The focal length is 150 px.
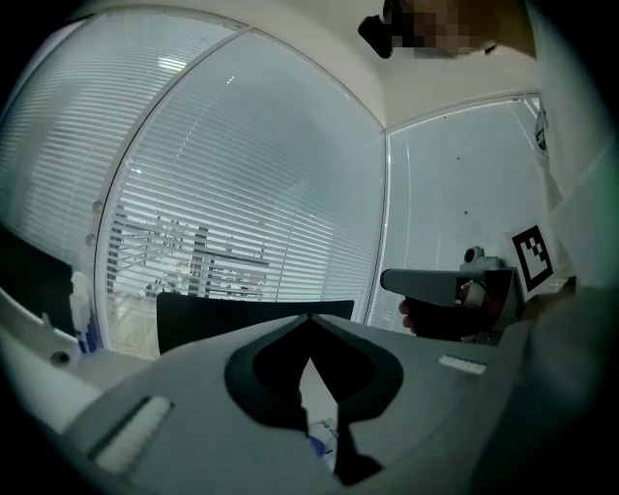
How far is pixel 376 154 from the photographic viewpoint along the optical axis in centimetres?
82.1

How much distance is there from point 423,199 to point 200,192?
1.005m

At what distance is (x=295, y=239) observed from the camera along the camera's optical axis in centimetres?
51.8

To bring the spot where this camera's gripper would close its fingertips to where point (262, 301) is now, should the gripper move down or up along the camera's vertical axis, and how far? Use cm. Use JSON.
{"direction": "down", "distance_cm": 13.3}

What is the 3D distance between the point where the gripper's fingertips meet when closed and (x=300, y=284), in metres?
0.440

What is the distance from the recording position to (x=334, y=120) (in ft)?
1.993

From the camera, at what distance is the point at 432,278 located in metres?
0.104

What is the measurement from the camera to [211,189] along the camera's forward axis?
35.5 centimetres

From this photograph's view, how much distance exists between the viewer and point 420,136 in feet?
2.251

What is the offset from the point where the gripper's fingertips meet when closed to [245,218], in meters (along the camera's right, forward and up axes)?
(-0.201, 0.307, 0.135)

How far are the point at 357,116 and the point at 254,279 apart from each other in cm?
107.5

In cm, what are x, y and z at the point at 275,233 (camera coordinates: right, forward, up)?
(-11.2, 47.4, 3.8)

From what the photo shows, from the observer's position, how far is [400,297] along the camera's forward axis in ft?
2.285

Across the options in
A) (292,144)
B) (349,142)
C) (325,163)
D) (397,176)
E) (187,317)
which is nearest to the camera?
(187,317)

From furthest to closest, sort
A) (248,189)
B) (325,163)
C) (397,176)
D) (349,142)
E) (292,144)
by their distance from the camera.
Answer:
1. (397,176)
2. (349,142)
3. (325,163)
4. (292,144)
5. (248,189)

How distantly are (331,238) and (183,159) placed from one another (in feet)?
1.930

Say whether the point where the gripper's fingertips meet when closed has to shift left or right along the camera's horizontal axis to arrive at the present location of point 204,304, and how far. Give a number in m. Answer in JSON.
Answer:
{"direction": "left", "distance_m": 0.290}

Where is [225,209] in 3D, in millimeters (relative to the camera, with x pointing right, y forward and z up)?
(-241, 383, 103)

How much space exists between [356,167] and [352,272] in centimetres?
54.7

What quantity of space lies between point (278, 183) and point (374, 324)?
90.2cm

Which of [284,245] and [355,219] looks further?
[355,219]

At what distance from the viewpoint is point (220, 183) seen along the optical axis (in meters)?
0.367

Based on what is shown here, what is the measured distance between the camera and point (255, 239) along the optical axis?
0.439 metres

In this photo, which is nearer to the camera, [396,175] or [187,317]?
[187,317]

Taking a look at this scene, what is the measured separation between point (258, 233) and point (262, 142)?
0.315 meters

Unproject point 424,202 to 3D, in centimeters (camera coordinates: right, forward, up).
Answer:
(63.8, 67.2, 23.6)

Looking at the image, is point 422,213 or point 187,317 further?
point 422,213
